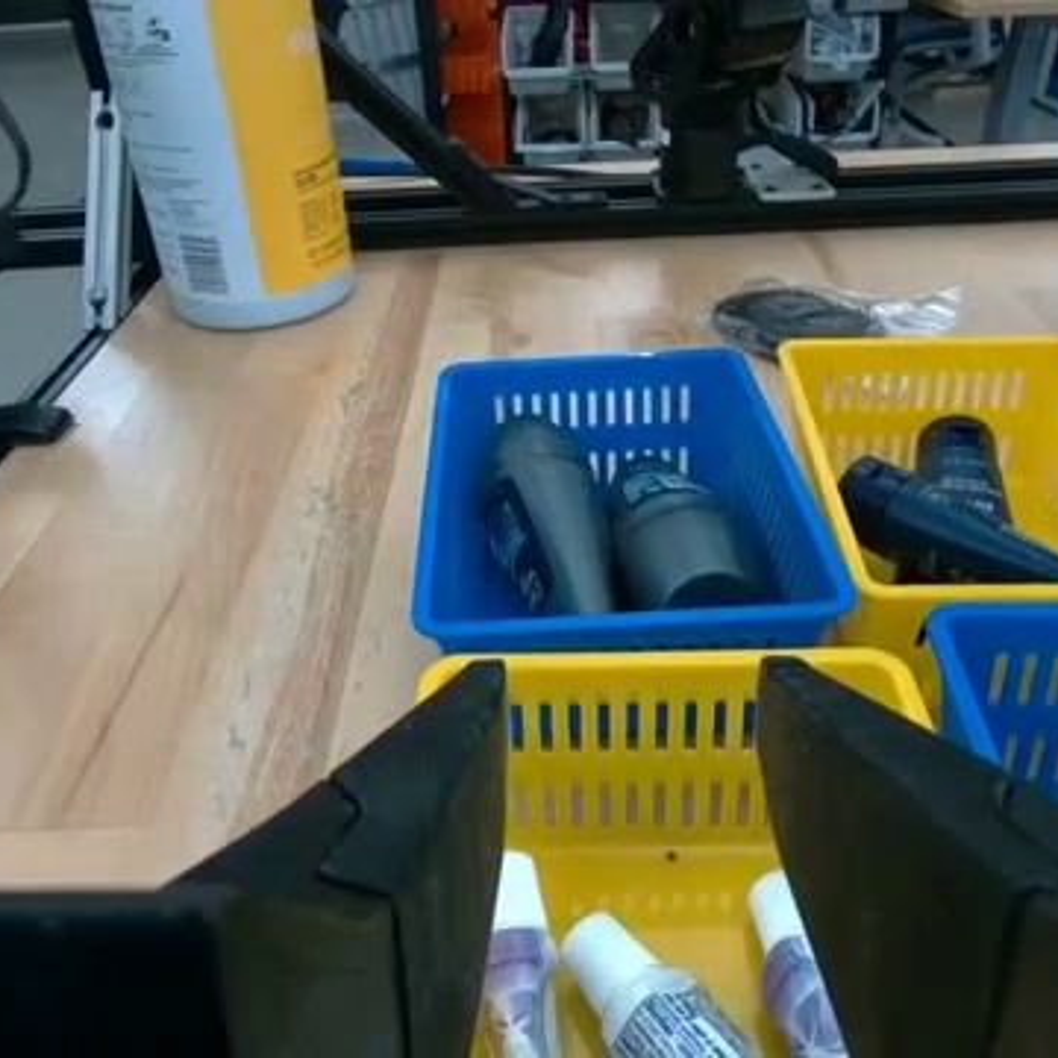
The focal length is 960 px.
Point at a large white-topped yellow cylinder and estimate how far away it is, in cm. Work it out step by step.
Position in the image: (224, 151)
Opposite edges: (137, 173), (333, 133)
Apparent size = sqrt((333 - 137)**2 + (173 - 133)**2) = 200 px
Real size ~ 10.4 cm
Distance = focal length * real size / apparent size = 960 * 10.4 / 200 = 49.9 cm
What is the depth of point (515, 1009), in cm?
18.6
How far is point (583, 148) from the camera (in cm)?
216.3
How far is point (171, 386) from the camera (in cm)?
48.5
